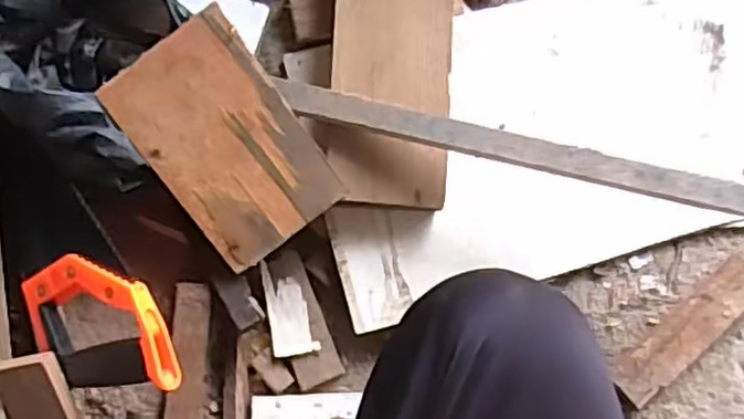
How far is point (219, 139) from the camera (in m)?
0.612
